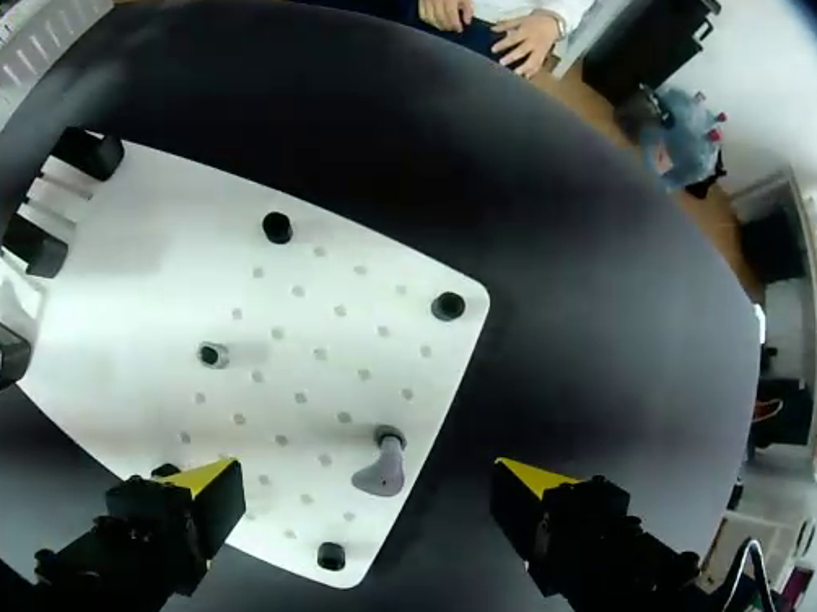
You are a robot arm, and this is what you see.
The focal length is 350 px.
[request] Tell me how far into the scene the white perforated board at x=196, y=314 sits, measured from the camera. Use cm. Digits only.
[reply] 13.5
